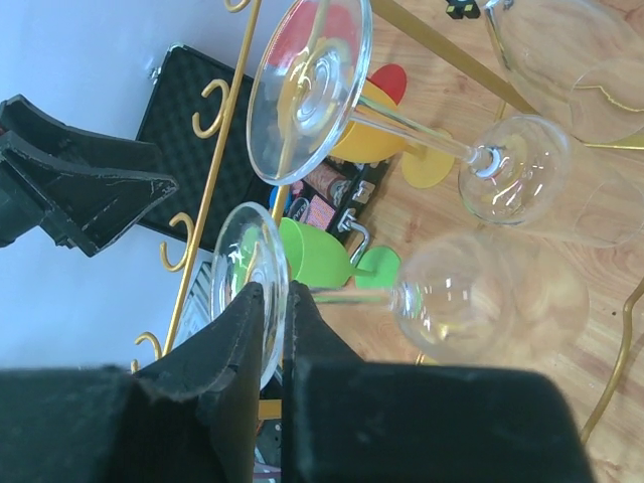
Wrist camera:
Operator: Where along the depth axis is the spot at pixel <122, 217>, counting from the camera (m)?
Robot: About 0.319 metres from the camera.
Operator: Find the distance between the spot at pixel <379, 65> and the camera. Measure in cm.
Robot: The depth is 61.8 centimetres.
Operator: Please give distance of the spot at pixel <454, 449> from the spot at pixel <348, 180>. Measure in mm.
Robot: Close to 561 millimetres.
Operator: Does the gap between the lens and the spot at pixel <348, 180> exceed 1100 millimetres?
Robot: no
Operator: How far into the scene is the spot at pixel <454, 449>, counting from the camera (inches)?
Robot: It's about 1.2 inches away.
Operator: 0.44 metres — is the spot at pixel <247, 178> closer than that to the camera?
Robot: no
